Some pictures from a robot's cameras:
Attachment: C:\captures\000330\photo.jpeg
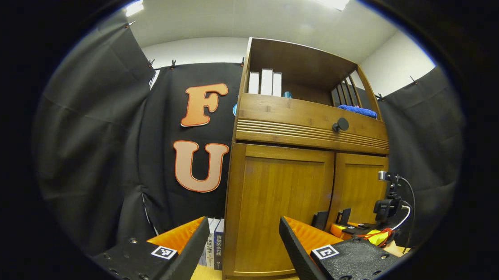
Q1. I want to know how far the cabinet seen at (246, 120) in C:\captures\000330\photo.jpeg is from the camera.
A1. 35.9 cm

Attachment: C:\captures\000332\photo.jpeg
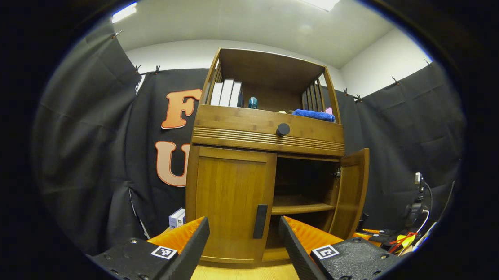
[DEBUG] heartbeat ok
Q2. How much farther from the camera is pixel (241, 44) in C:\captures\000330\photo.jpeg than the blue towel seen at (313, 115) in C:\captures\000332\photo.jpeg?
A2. 92.5 cm

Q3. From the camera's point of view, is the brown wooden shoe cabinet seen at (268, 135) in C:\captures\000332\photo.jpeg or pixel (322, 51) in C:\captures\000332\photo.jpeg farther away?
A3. pixel (322, 51) in C:\captures\000332\photo.jpeg

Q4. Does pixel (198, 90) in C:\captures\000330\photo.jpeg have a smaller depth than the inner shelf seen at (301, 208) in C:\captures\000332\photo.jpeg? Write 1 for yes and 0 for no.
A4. 0

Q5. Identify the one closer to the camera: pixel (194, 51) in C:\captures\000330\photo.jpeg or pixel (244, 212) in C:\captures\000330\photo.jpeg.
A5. pixel (244, 212) in C:\captures\000330\photo.jpeg

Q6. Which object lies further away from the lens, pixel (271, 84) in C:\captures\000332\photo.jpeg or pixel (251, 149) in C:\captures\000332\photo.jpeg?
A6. pixel (271, 84) in C:\captures\000332\photo.jpeg

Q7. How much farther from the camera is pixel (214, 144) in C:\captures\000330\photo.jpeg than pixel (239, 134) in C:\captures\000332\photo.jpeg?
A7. 31.0 cm

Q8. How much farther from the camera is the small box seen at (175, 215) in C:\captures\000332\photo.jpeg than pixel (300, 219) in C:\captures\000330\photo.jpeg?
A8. 17.9 cm

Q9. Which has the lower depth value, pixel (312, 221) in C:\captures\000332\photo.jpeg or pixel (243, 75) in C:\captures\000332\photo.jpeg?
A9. pixel (312, 221) in C:\captures\000332\photo.jpeg

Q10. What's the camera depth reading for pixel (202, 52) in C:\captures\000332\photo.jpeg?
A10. 153.8 cm

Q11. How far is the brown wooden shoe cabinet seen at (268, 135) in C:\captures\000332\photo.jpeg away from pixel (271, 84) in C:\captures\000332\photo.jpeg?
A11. 61.0 cm

